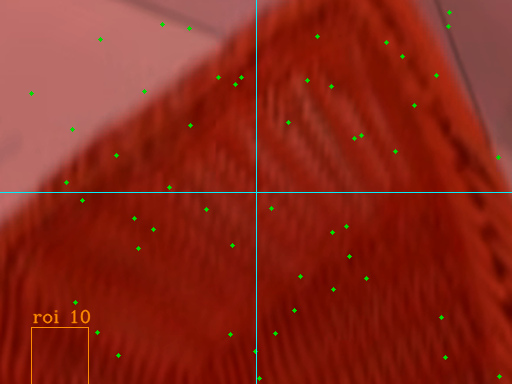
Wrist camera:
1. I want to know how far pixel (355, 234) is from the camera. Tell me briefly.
Pixel (355, 234) sits about 422 millimetres away.
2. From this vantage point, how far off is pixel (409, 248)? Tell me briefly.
405 millimetres, roughly.
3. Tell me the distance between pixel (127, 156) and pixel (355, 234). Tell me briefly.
My estimate is 95 millimetres.
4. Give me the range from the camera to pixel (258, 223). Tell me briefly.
Around 423 millimetres.
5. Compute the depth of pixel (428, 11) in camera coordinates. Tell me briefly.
I'd estimate 404 millimetres.
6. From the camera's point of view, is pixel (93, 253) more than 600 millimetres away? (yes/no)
no
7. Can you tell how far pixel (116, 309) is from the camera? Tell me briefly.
It's about 417 millimetres away.
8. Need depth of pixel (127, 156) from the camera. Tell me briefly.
Depth: 397 millimetres.
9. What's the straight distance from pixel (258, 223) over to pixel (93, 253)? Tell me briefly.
64 millimetres
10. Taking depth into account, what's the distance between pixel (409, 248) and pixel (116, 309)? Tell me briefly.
115 millimetres or so.
